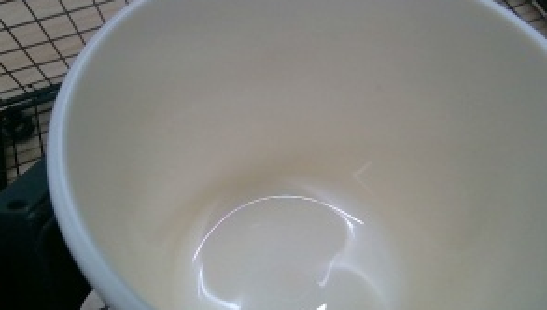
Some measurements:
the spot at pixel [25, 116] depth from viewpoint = 8 inches
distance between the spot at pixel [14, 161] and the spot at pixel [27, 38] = 3 inches
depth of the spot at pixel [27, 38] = 9 inches
